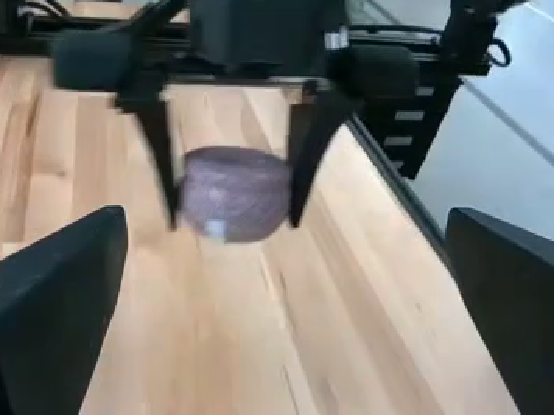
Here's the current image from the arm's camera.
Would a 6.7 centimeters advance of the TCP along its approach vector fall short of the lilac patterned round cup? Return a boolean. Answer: true
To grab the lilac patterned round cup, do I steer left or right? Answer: left
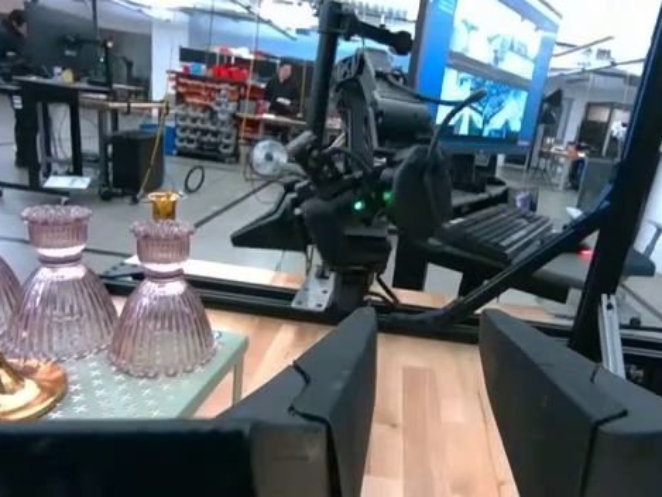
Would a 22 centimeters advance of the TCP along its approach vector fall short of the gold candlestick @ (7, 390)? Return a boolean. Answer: false
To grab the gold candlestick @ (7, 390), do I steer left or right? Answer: left
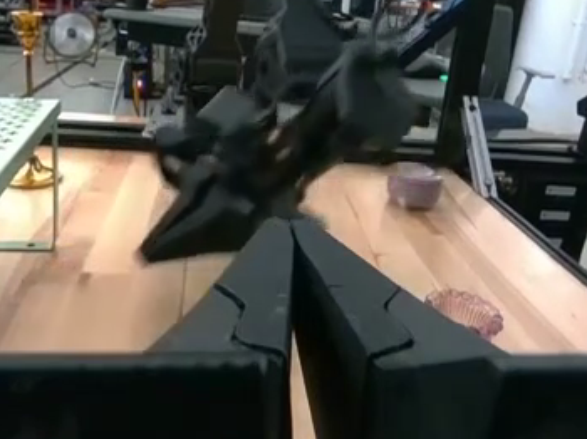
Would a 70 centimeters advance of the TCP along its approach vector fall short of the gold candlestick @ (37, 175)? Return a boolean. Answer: false
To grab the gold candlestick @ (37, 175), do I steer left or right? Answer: left
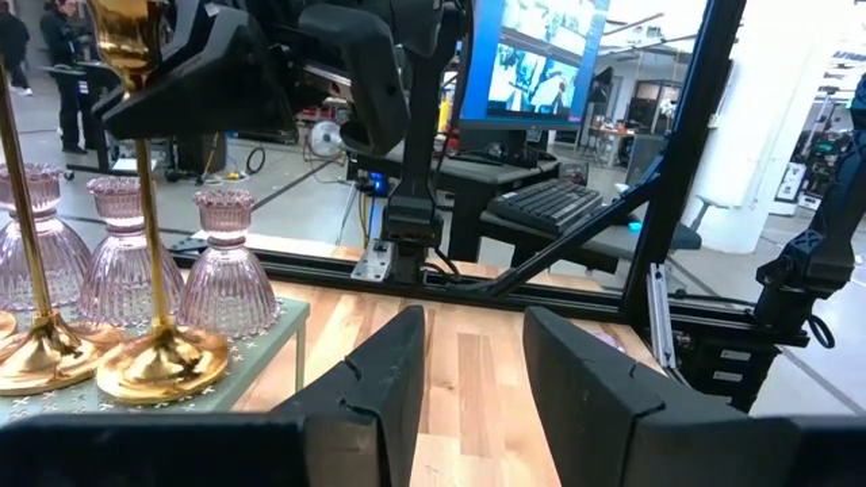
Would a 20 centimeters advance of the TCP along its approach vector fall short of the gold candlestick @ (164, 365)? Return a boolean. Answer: false
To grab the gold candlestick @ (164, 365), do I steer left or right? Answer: left
